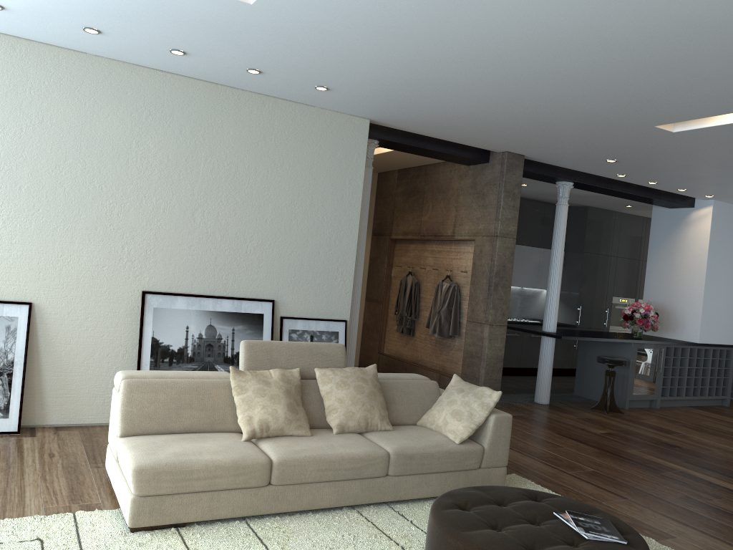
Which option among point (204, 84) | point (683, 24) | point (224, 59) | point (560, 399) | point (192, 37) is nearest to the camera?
point (683, 24)

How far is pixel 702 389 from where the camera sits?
937 cm

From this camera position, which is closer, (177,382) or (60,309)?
(177,382)

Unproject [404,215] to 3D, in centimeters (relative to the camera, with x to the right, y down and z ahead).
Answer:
(54, -84, 896)

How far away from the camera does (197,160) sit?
18.1 ft

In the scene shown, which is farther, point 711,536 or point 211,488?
point 711,536

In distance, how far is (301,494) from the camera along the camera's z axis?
374cm

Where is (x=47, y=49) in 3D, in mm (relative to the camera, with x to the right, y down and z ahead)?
(-2472, -1745, 4921)

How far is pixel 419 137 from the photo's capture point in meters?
6.95

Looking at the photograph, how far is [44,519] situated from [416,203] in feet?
20.7

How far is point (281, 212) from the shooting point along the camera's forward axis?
19.4ft

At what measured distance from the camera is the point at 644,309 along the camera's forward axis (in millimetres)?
9005

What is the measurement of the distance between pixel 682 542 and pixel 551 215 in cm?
779

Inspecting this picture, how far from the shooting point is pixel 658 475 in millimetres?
5446

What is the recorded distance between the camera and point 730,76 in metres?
4.12

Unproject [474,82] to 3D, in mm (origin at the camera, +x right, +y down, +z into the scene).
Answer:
(821, -1455, 4804)

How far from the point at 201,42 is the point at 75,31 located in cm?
92

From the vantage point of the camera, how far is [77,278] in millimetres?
5116

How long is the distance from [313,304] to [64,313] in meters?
2.17

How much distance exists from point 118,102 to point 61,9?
108cm

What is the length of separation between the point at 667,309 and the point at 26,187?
861cm

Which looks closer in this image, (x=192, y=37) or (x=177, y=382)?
(x=177, y=382)

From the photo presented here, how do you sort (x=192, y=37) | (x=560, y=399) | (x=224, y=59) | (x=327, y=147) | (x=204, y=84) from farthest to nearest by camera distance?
(x=560, y=399), (x=327, y=147), (x=204, y=84), (x=224, y=59), (x=192, y=37)
